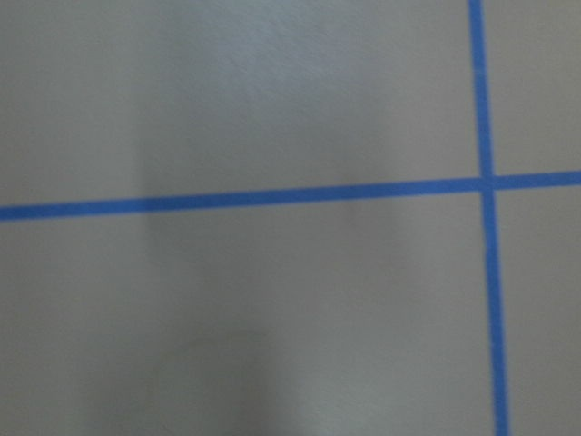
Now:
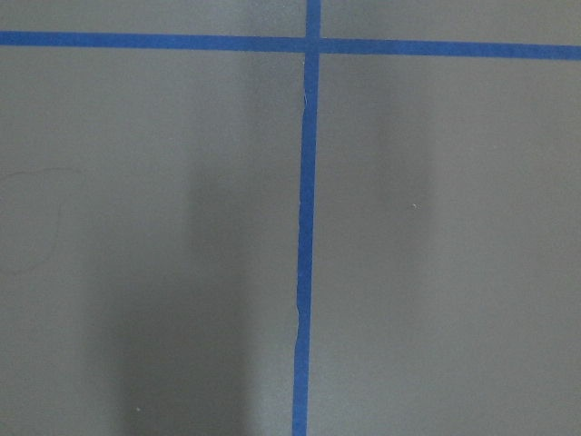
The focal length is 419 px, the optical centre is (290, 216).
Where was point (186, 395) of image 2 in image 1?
out of view
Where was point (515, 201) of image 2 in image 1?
out of view
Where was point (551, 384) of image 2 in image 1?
out of view
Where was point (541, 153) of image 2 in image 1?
out of view
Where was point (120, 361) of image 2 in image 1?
out of view
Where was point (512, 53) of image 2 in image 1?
out of view
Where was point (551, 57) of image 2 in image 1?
out of view
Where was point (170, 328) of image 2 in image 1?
out of view
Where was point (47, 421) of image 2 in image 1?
out of view
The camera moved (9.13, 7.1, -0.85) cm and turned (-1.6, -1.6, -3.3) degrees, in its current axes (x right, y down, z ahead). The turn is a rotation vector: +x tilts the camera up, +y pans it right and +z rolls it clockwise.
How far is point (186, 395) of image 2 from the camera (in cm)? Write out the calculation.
In image 1: out of view, so can't triangulate
Depth ≈ 29.3 cm
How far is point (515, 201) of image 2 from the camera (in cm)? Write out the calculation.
In image 1: out of view, so can't triangulate
Depth ≈ 29.5 cm
